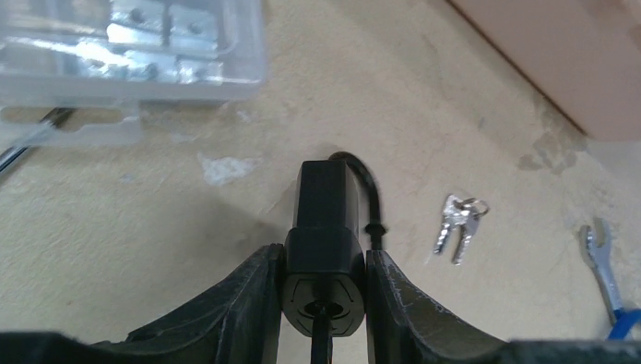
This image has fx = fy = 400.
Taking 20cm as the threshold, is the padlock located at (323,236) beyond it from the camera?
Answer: no
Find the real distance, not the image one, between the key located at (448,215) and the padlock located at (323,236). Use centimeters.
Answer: 16.0
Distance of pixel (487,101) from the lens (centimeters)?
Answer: 29.0
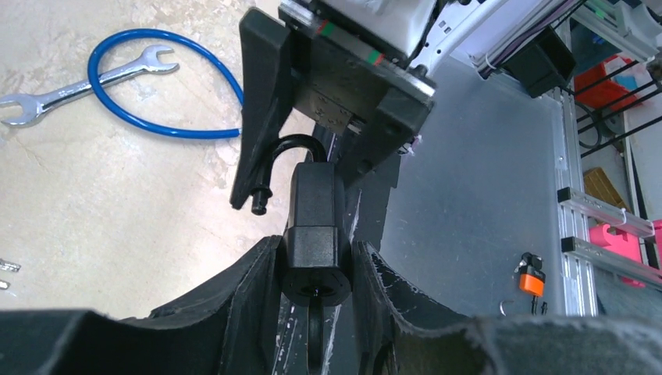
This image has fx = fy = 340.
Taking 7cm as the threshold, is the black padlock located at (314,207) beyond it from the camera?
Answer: yes
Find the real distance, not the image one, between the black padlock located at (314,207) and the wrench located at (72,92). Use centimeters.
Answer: 46.9
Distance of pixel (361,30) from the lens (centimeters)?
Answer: 14.3
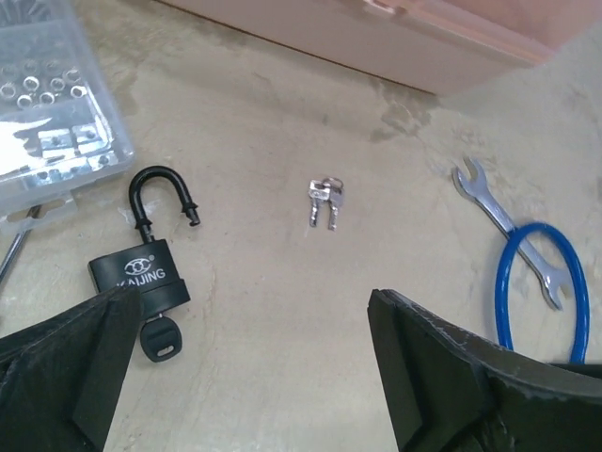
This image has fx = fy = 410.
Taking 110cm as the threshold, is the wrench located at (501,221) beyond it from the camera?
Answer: no
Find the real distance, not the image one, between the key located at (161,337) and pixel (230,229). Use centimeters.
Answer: 9.9
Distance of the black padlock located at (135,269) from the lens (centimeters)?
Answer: 25.7
